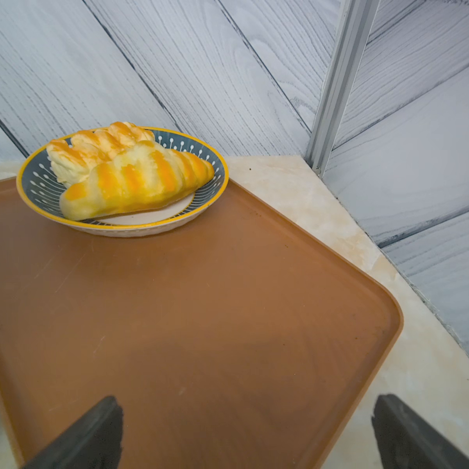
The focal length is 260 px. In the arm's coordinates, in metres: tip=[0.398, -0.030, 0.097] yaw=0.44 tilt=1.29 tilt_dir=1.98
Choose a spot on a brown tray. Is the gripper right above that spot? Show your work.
Brown tray: pixel (186, 305)
Spot straight below the gripper: (234, 457)
Gap right in the picture ≈ -0.044 m
Gap up in the picture ≈ 0.094 m
Picture right, in the arm's axes = (cos(yaw), sin(yaw)) = (cos(0.44), sin(0.44)) = (0.905, 0.426)
Picture up, in the arm's axes = (-sin(yaw), cos(yaw)) = (-0.426, 0.905)
Move = gap right × picture right + gap up × picture up = -0.044 × (0.905, 0.426) + 0.094 × (-0.426, 0.905) = (-0.080, 0.066) m
Target = tip + move = (0.398, -0.030) + (-0.080, 0.066) = (0.318, 0.036) m
Distance to move = √((-0.080)² + 0.066²) = 0.104 m
Lined up (within 0.02 m)? 0.104 ≥ 0.02, so no
